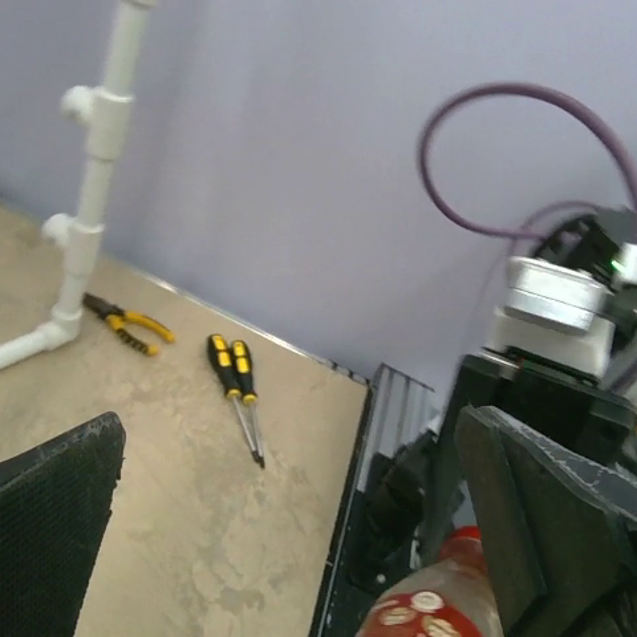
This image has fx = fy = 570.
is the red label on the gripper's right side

Yes

